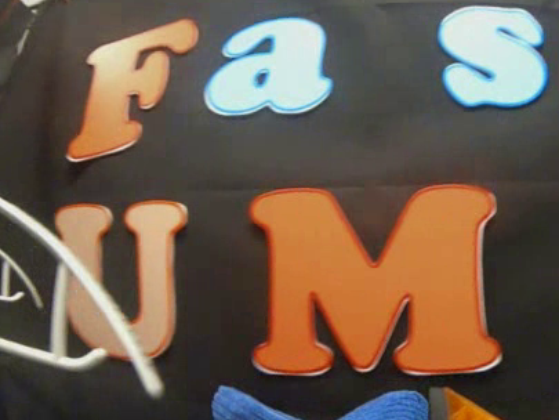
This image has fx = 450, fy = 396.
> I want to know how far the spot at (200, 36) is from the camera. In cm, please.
Around 75.2 centimetres.
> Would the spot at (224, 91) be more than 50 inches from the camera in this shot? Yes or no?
No.
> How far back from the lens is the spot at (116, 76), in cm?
Around 76.9 centimetres.
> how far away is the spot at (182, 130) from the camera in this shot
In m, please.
Around 0.702 metres.
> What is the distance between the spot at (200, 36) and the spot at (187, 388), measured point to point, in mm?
Around 659 millimetres.
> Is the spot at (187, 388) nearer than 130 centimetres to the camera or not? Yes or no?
Yes.
